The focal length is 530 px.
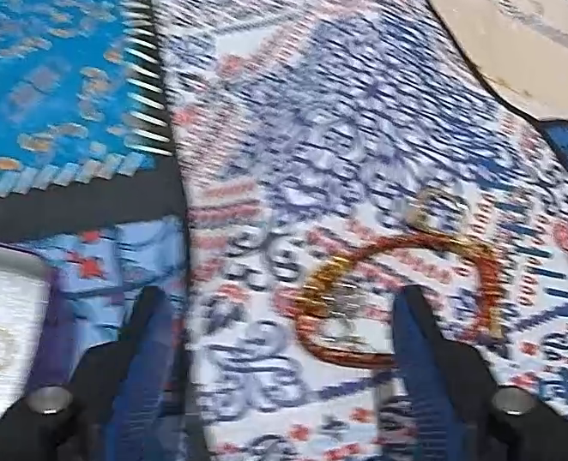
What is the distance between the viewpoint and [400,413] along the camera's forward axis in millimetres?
137

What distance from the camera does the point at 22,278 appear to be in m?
0.16

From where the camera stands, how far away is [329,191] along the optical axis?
18.1 cm

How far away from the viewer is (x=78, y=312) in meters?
0.19

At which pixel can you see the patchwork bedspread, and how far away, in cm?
(7, 77), 24.4 cm

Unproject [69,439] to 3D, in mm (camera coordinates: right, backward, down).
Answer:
(-33, -73, 33)

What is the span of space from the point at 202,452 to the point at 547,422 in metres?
0.09

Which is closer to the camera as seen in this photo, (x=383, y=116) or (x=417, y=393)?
(x=417, y=393)

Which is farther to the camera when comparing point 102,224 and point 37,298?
point 102,224

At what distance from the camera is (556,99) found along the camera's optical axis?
0.830ft

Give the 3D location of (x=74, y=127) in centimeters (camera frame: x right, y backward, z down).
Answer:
(-10.1, -23.7, -4.8)

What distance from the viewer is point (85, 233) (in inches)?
8.18

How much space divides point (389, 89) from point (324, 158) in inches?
1.94

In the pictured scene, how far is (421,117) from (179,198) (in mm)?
107

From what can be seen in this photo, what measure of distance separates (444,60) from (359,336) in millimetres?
161

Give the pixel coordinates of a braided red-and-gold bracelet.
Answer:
(392, 290)

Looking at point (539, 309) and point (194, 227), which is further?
point (194, 227)

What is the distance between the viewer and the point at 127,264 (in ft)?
0.66

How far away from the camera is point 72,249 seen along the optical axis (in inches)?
7.98
